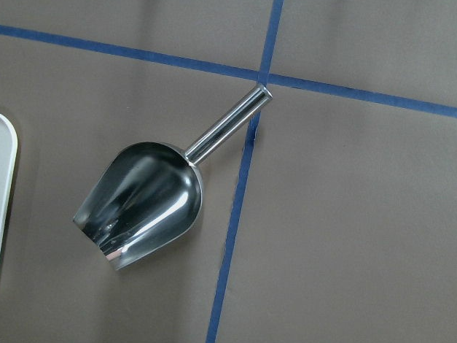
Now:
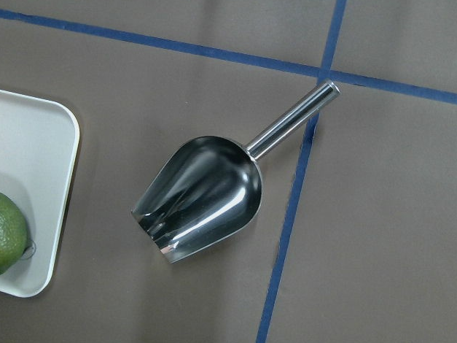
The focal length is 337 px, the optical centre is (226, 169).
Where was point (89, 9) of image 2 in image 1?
[23, 12]
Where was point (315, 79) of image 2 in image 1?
[255, 82]
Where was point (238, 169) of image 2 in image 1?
[180, 173]
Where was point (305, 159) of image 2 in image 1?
[247, 161]
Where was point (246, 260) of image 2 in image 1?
[193, 263]
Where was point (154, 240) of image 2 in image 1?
[100, 246]
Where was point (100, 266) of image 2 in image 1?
[45, 275]
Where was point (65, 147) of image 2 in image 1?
[3, 155]
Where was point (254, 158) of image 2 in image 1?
[193, 163]
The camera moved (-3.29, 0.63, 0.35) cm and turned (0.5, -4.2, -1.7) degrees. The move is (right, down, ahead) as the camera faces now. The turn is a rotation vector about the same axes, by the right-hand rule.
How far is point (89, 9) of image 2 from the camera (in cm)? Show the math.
Same point in image 1: (23, 12)
Lens distortion: small
Corrected for the turn = (23, 12) rotated by (-0.5, 4.2, 1.7) degrees = (60, 16)
Shift in x = 60 − 89 = -29 px
Pixels from centre = 60 − 226 = -166 px
Depth = (focal length × move right − pixels from centre × move ahead) ÷ shift = (337 × (-3.29) − (-166) × 0.35) ÷ (-29) = (-1108.73 − (-58.1)) ÷ (-29) = -1050.63 ÷ (-29) = 36.2 cm
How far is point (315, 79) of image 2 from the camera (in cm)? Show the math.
Same point in image 1: (255, 82)
Lens distortion: small
Corrected for the turn = (255, 82) rotated by (-0.5, 4.2, 1.7) degrees = (283, 86)
Shift in x = 283 − 315 = -32 px
Pixels from centre = 283 − 226 = 57 px
Depth = (focal length × move right − pixels from centre × move ahead) ÷ shift = (337 × (-3.29) − 57 × 0.35) ÷ (-32) = (-1108.73 − 19.95) ÷ (-32) = -1128.68 ÷ (-32) = 35.3 cm
